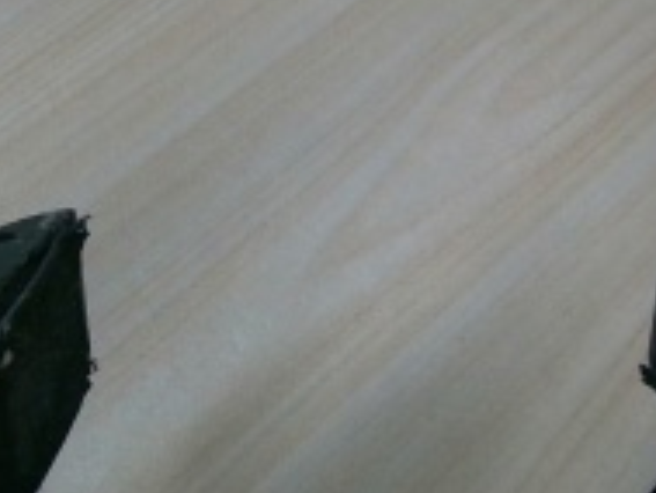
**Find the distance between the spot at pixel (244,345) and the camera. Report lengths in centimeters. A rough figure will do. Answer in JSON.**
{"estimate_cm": 13}

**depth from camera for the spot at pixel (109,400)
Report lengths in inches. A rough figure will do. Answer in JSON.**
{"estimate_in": 5}

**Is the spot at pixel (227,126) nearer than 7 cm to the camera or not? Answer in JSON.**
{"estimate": false}

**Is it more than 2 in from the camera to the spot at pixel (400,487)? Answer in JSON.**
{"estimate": true}

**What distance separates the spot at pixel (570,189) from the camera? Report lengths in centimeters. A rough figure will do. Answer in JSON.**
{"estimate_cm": 15}

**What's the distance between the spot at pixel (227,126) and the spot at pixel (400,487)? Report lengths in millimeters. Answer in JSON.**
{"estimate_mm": 78}

